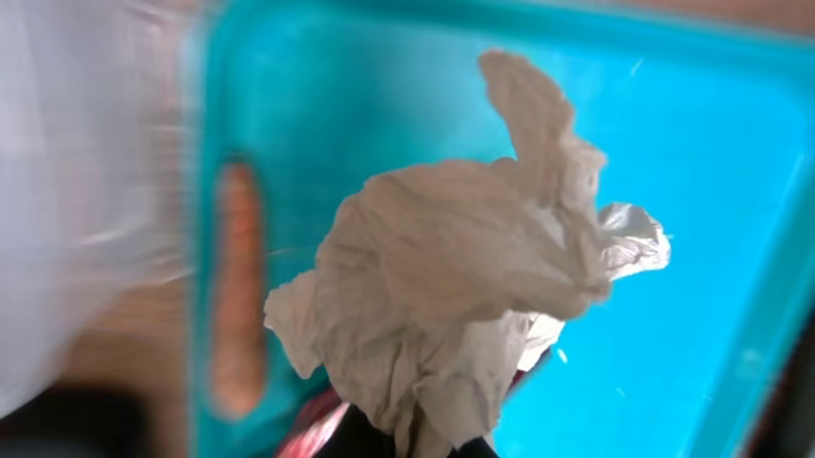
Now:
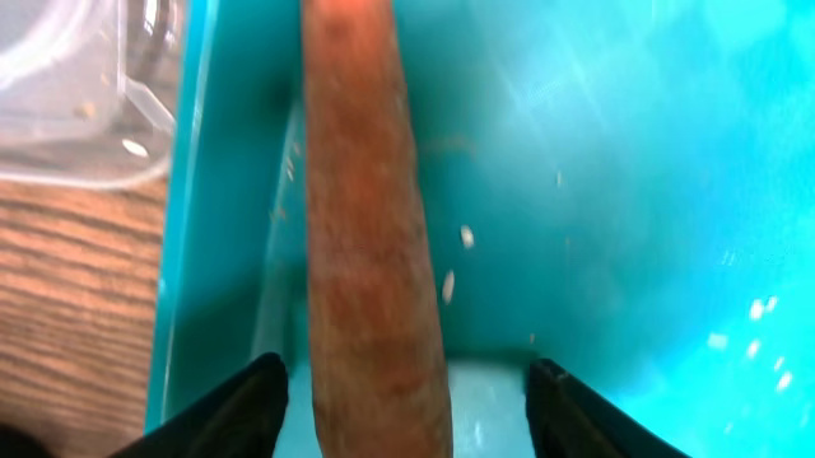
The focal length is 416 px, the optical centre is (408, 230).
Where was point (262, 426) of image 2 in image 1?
on the gripper
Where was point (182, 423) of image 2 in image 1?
on the gripper
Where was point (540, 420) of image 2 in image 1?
on the gripper
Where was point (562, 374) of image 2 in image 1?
on the gripper
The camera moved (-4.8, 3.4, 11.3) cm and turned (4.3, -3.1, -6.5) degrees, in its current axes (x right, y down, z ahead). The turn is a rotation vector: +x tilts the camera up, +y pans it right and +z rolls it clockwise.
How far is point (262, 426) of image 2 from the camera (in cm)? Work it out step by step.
In image 1: it moves with the camera, so can't triangulate
Depth by eye ~ 8.1 cm
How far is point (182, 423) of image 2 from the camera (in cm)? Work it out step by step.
In image 1: it moves with the camera, so can't triangulate
Depth by eye ~ 6.2 cm
